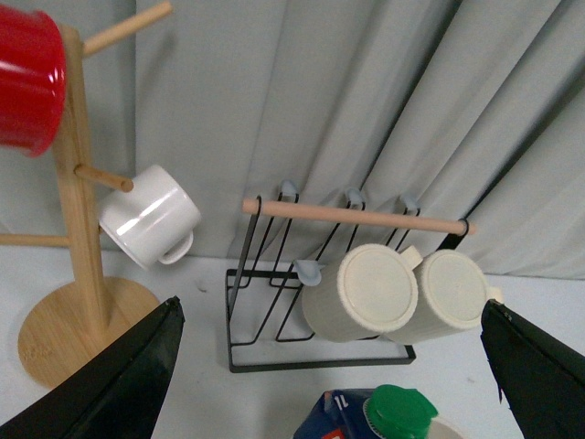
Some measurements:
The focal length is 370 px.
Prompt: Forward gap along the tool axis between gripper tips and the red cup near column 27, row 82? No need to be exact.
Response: 10 cm from the fingertips.

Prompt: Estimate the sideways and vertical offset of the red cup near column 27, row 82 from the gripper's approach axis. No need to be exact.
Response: Shift 13 cm left and 4 cm up.

